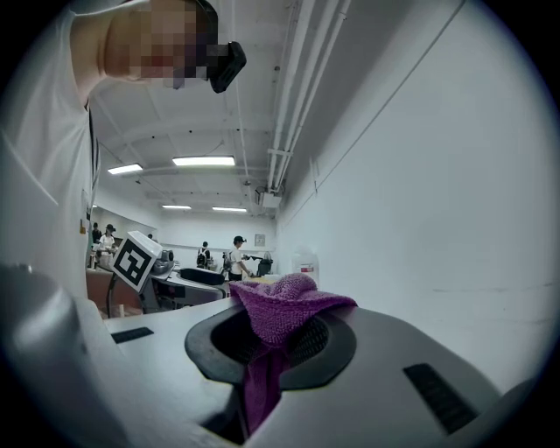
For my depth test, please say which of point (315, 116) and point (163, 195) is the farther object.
point (163, 195)
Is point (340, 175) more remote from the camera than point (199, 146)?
no
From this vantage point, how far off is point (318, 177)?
5.6ft
